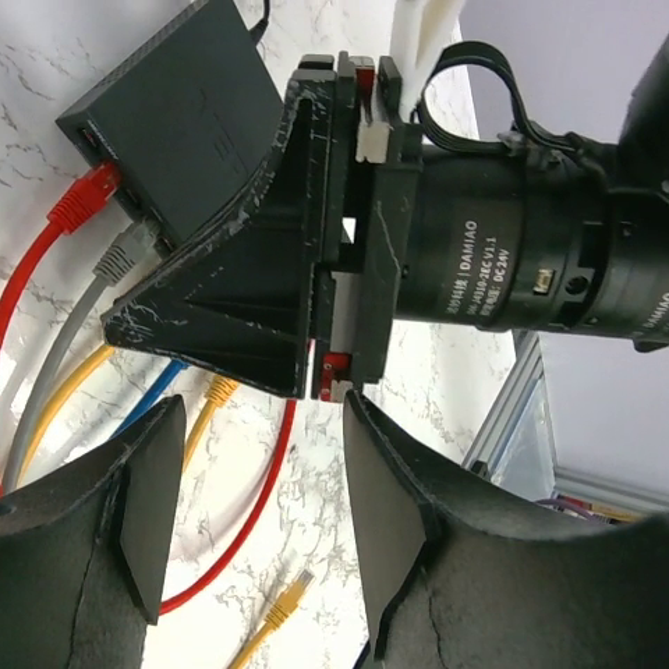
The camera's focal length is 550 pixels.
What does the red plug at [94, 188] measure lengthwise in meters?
Probably 0.034 metres.
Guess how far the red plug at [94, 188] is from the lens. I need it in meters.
Its depth is about 0.220 metres.
